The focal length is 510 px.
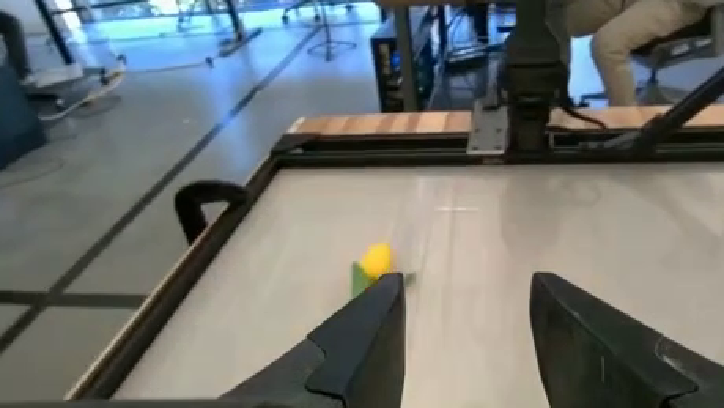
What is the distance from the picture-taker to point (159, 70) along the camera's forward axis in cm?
427.5

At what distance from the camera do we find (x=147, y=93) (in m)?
3.841

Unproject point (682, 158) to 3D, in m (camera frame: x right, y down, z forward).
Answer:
(0.418, -0.060, 0.620)

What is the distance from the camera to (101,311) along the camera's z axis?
6.210 ft

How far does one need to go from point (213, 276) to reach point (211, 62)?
402.6 centimetres

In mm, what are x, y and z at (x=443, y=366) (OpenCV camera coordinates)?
(70, 139, 430)

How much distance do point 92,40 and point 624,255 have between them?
5.484 metres

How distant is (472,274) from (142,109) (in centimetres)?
353.8

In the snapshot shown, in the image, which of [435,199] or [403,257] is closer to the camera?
[403,257]

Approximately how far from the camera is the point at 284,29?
487.9 cm

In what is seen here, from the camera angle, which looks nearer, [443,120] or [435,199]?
[435,199]

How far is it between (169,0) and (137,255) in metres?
3.502

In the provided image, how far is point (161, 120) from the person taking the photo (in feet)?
11.051

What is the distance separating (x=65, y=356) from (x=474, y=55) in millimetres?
2541

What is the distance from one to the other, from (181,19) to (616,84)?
415.9 centimetres

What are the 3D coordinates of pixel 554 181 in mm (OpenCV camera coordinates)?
(250, -29, 637)

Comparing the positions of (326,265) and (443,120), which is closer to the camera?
(326,265)

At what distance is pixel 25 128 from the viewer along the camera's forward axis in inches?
126.37

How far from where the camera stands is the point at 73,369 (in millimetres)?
1667

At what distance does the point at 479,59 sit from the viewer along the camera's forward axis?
312.2 centimetres

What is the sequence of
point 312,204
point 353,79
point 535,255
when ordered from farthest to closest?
point 353,79
point 312,204
point 535,255

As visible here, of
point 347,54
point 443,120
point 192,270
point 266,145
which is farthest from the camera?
point 347,54

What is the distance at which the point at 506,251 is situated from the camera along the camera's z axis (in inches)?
21.29
